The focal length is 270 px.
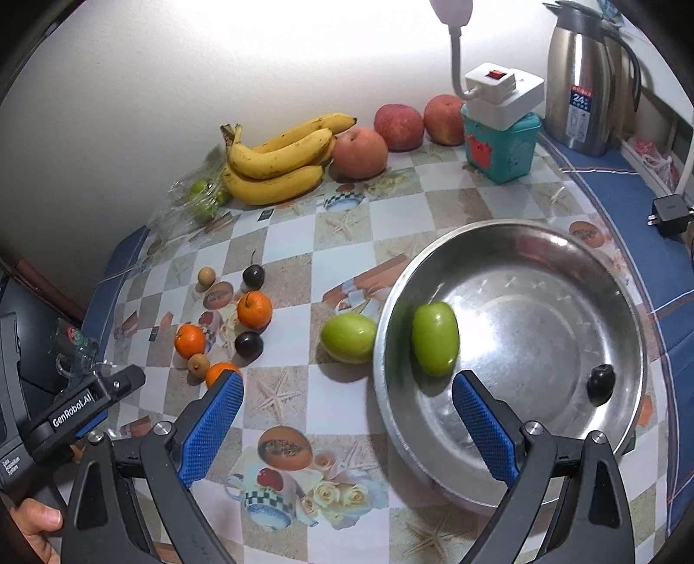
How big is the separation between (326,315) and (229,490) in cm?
19.9

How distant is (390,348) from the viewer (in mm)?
185

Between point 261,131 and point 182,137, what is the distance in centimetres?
17.5

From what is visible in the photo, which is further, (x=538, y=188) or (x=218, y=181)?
(x=218, y=181)

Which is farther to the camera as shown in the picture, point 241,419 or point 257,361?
point 257,361

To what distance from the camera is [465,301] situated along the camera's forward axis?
212mm

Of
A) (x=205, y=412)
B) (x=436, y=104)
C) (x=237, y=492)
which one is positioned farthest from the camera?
(x=436, y=104)

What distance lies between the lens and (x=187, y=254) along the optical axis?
37.2 cm

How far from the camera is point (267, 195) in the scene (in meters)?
0.347

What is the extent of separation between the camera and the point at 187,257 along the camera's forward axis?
1.211 feet

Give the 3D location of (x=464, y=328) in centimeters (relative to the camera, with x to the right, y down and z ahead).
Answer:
(9.8, 2.5, 20.3)

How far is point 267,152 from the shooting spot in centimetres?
34.3

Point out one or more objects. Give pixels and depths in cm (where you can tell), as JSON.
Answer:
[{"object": "steel bowl", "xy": [542, 326], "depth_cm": 18.0}, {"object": "thermos", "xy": [586, 78]}, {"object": "green fruit", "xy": [435, 339], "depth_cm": 17.7}, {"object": "small dark fruit", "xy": [601, 381]}, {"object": "teal box", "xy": [501, 143], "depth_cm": 21.4}]

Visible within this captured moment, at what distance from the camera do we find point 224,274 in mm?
323

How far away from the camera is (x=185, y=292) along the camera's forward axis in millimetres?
335

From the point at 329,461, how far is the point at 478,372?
0.446ft

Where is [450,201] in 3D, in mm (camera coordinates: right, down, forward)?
(117, -108, 269)

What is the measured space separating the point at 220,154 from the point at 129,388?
1.508 ft
